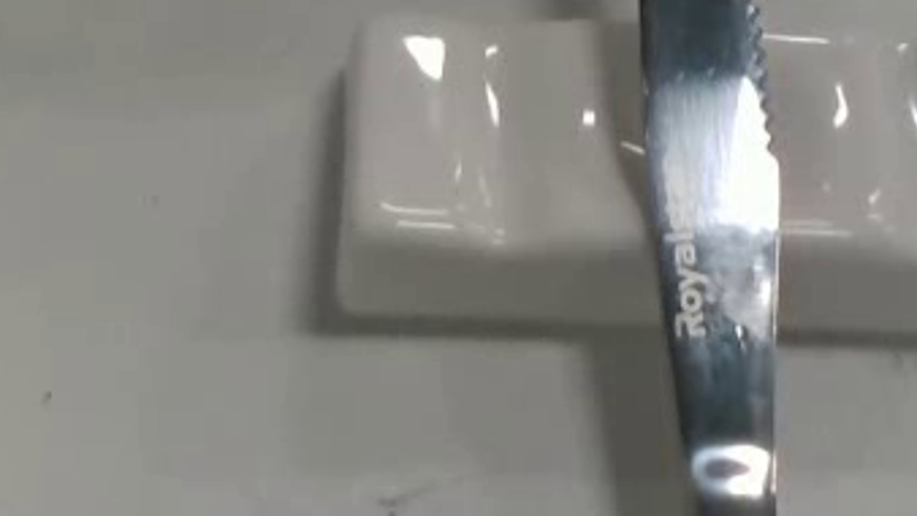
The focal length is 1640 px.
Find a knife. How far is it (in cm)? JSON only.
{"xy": [709, 145], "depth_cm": 22.5}
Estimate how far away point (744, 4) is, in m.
0.228
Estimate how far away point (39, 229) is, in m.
0.246
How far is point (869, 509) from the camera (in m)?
0.233
